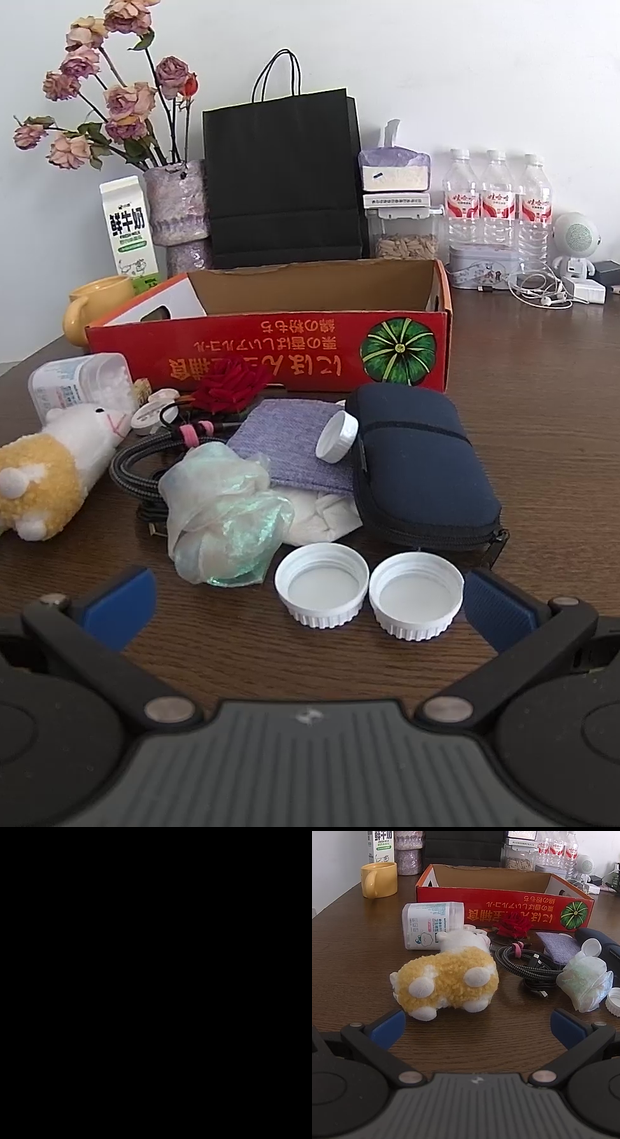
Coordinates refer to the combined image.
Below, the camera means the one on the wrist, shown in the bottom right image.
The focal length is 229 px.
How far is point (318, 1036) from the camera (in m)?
0.072
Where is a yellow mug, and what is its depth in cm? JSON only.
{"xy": [379, 883], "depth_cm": 49.4}
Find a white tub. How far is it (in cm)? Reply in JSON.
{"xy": [432, 924], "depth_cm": 29.6}
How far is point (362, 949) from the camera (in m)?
0.315
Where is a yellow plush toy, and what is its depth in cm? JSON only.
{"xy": [446, 978], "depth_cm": 20.2}
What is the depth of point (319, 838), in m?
0.696
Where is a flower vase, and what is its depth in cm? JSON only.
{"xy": [408, 839], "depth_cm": 65.6}
